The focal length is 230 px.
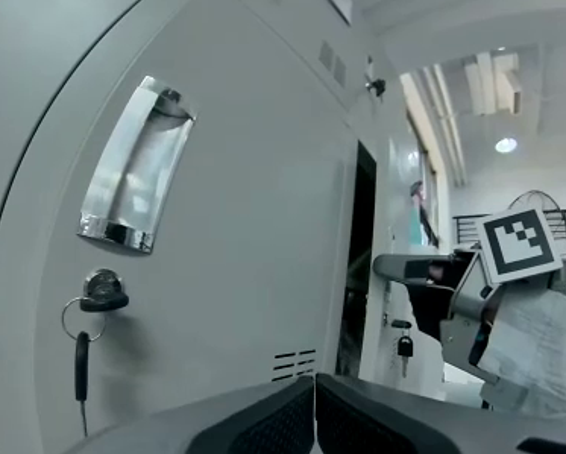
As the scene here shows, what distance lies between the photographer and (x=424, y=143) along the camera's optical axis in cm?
449.3

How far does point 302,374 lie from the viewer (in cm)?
20.6

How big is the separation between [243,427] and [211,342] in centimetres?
10.0

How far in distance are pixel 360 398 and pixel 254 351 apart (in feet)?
0.39

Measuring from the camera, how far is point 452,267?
18.6 cm

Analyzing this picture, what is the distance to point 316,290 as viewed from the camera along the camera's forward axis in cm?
23.7

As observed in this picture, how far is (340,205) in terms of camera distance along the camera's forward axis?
11.46 inches

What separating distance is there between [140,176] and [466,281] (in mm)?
253

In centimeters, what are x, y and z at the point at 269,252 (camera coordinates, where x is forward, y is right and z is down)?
(19.7, -1.2, 2.2)

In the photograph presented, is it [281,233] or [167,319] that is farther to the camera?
[281,233]

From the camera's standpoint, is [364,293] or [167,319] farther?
[364,293]

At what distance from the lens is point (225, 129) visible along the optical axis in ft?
0.59

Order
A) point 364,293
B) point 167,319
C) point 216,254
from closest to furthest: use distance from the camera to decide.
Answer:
point 167,319, point 216,254, point 364,293

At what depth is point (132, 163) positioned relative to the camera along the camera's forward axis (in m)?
0.12

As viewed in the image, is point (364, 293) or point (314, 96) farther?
point (364, 293)

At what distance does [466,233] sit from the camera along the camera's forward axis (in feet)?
14.39

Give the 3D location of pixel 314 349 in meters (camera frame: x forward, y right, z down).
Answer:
(0.223, 0.033, 0.133)

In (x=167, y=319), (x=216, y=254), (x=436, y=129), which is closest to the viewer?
(x=167, y=319)

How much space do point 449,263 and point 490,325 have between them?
0.07 m

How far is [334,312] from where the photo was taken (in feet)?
0.84

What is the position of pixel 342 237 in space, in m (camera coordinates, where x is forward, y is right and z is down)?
(0.285, 0.075, 0.013)

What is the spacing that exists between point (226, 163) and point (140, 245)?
3.49 inches

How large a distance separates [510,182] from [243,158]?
20.957 ft
